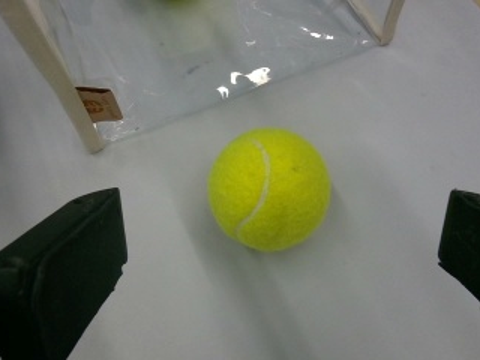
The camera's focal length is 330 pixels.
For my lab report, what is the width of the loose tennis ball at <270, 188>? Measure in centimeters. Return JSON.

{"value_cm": 6.2}

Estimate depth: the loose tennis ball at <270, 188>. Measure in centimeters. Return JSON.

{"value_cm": 14.7}

